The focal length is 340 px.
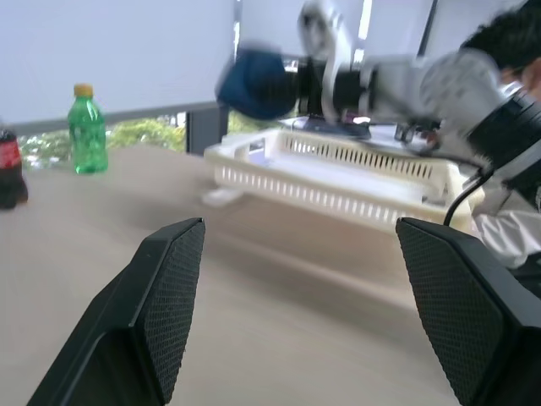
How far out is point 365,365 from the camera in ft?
0.928

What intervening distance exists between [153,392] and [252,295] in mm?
299

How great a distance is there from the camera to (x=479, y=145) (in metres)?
0.289

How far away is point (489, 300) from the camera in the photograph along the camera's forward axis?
6.1 cm

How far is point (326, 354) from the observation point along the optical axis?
0.290m

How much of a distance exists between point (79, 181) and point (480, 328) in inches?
27.65

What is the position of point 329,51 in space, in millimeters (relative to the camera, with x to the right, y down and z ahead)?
(62, -162, 346)

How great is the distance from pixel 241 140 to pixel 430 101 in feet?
1.017

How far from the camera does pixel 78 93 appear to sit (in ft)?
1.853

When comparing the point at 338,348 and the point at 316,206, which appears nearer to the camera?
the point at 338,348

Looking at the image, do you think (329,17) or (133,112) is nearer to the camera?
(329,17)

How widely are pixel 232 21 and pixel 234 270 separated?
107.0 cm

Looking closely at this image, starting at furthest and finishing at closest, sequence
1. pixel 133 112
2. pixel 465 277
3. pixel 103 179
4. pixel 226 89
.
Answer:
pixel 133 112, pixel 103 179, pixel 226 89, pixel 465 277

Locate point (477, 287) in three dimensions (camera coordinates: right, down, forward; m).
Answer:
(0.040, 0.016, 0.064)

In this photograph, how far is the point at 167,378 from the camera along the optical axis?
0.069 m

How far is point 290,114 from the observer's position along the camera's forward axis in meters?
0.377

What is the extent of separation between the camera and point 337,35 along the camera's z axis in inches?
13.23

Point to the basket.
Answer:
(339, 182)
